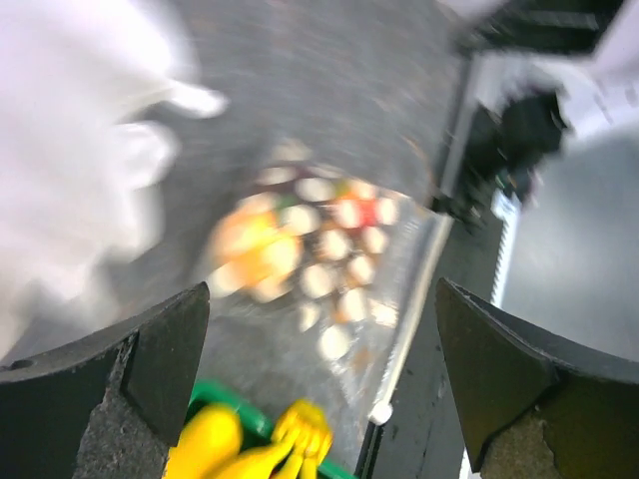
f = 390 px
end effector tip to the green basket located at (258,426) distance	266 millimeters
